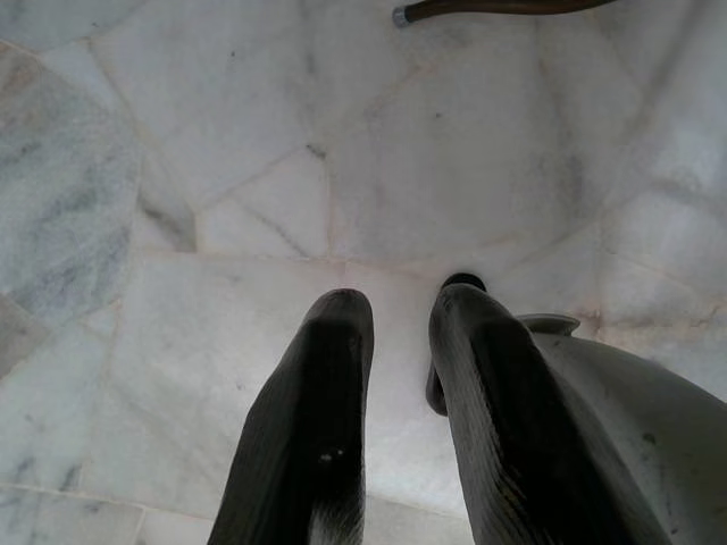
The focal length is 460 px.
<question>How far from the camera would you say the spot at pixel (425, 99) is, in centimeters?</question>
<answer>69.4cm.</answer>
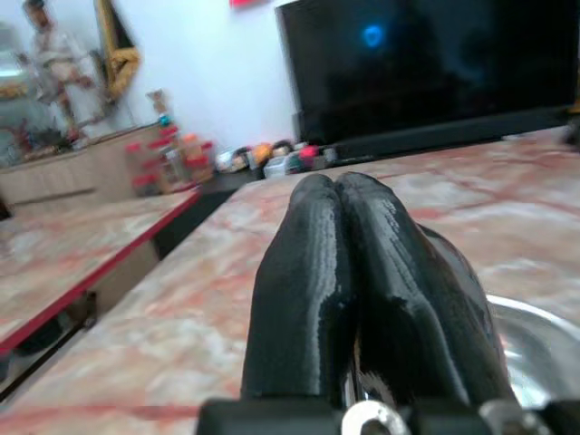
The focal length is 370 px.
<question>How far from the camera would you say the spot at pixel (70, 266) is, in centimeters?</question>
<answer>77.8cm.</answer>
